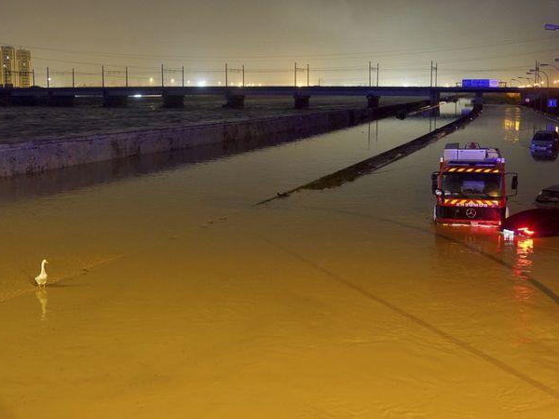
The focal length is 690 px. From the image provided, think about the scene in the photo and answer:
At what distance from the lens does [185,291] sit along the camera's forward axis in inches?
489

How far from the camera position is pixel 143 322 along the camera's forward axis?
34.9 ft

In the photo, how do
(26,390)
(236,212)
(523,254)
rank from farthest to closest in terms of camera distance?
(236,212) → (523,254) → (26,390)

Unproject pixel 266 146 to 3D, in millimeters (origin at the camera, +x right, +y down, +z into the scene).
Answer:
(-998, -4977, 54555)

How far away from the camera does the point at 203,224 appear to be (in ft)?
65.5

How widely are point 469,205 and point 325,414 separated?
1199cm

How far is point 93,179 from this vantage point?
31701 millimetres

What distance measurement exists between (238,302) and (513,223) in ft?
30.0

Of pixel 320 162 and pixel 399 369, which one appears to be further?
pixel 320 162

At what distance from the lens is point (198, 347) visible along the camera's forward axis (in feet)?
31.5

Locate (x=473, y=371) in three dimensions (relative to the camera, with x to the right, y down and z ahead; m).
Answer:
(2.46, 2.05, 8.77)

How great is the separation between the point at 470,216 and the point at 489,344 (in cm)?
912

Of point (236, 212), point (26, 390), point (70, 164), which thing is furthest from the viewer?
point (70, 164)

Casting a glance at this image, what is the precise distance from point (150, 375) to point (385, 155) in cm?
3516

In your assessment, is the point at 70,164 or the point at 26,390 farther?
the point at 70,164

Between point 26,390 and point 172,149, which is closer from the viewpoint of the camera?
point 26,390

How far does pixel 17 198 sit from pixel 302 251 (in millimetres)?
14019

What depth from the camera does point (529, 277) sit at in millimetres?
13641

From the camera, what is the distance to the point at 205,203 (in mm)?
24601

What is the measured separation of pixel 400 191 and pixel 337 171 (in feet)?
25.6

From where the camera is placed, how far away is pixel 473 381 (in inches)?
333

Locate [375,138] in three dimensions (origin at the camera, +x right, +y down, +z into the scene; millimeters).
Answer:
(9357, -6920, 67029)

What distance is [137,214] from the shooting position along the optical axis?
72.2ft
